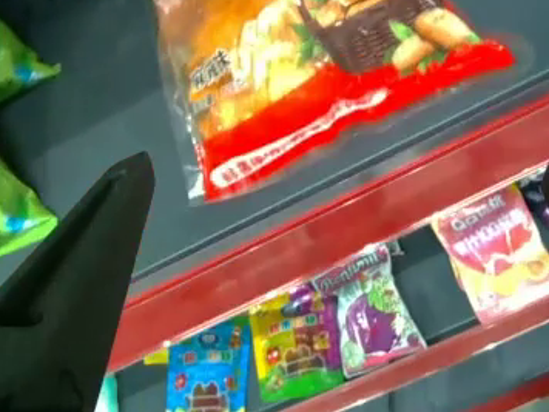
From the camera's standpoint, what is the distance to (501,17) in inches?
10.56

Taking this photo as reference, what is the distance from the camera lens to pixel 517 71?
248mm

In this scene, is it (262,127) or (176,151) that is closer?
(262,127)

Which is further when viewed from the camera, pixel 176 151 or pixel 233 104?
pixel 176 151

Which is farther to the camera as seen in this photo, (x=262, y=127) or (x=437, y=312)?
(x=437, y=312)

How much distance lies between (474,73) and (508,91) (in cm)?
1.9

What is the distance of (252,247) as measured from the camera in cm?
27.2

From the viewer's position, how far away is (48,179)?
363mm

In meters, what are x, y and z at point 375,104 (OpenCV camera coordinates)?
(0.053, -0.053, 0.261)

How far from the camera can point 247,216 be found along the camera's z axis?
0.908 feet

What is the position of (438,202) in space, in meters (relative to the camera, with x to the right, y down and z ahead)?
(0.087, -0.001, 0.261)

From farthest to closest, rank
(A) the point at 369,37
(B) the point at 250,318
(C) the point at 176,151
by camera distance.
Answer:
(B) the point at 250,318 > (C) the point at 176,151 > (A) the point at 369,37

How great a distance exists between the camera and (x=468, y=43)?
247mm

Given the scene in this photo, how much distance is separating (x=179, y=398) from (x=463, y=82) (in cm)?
57.6

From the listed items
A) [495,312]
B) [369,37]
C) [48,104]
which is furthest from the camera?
[495,312]

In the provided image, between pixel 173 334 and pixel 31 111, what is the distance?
0.223 metres

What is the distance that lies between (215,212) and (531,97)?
17.6 cm

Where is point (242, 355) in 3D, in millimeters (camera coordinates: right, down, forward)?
(-40, 200, 685)

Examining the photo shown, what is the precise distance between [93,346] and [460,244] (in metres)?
0.579

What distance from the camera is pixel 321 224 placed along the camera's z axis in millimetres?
265

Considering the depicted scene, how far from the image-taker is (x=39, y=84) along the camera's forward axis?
0.420 m

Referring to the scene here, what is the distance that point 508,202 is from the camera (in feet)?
1.966

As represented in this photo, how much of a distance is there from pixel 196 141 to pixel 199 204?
0.036m
